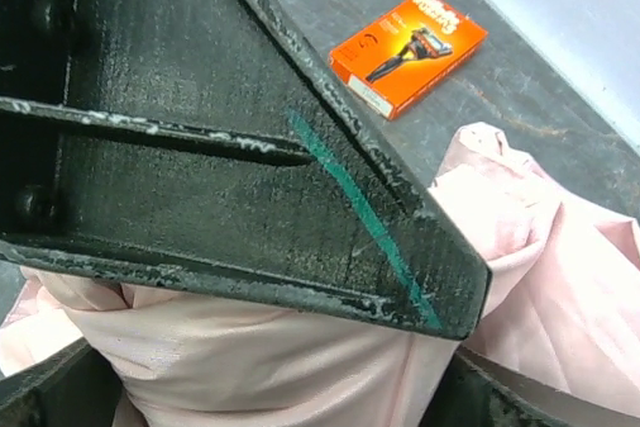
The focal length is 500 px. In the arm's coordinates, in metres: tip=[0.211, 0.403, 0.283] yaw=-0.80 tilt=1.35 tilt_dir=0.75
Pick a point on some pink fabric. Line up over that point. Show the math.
Pink fabric: pixel (272, 426)
Spot straight below the gripper: (262, 334)
Gap right in the picture ≈ -0.001 m
Gap up in the picture ≈ -0.033 m
Picture right, in the arm's axes = (cos(yaw), sin(yaw)) = (cos(-0.80), sin(-0.80)) = (0.697, -0.717)
Picture up, in the arm's axes = (-sin(yaw), cos(yaw)) = (0.717, 0.697)
Move = gap right * picture right + gap up * picture up = -0.001 * (0.697, -0.717) + (-0.033) * (0.717, 0.697) = (-0.024, -0.022) m
New position = tip + move = (0.211, 0.403) + (-0.024, -0.022) = (0.187, 0.381) m
Distance to move = sqrt((-0.024)^2 + (-0.022)^2) = 0.033 m
Lined up to begin with (within 0.02 m)? 0.033 >= 0.02, so no
